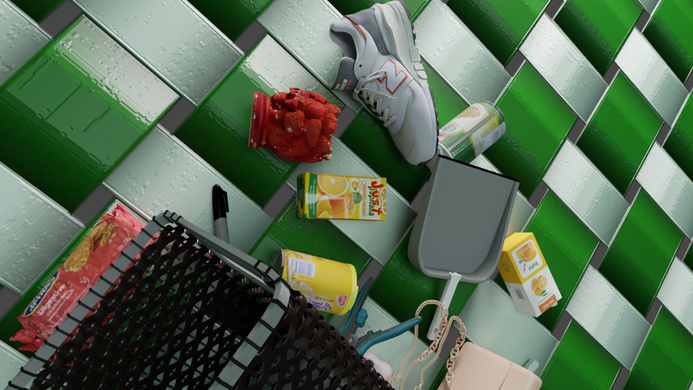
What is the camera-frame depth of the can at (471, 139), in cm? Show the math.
Edges: (428, 166), (500, 110)
Real size across the view ≈ 13.6 cm
Size in the image = √((500 - 428)² + (166 - 110)²) = 91 px
Focal length ≈ 500 px
Distance = focal length × real size / size in the image = 500 × 13.6 / 91 = 74.7 cm
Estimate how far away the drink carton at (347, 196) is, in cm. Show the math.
Edges: (296, 195), (386, 198)
Real size across the view ≈ 12.2 cm
Size in the image = √((386 - 296)² + (198 - 195)²) = 90 px
Distance = focal length × real size / size in the image = 500 × 12.2 / 90 = 67.8 cm
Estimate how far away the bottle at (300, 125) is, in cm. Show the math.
Edges: (250, 125), (336, 125)
Real size across the view ≈ 11.0 cm
Size in the image = 336 - 250 = 86 px
Distance = focal length × real size / size in the image = 500 × 11.0 / 86 = 64.0 cm
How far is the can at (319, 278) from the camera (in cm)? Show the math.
Edges: (271, 265), (357, 285)
Real size across the view ≈ 11.3 cm
Size in the image = √((357 - 271)² + (285 - 265)²) = 88 px
Distance = focal length × real size / size in the image = 500 × 11.3 / 88 = 64.2 cm
